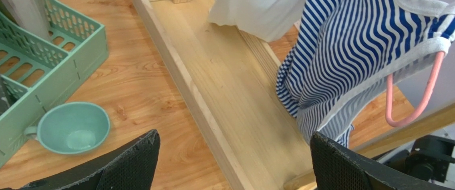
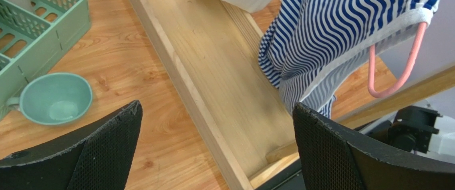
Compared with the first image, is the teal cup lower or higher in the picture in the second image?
higher
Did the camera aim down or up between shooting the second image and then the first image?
up
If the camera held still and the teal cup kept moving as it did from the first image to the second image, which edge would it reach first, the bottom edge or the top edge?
the top edge
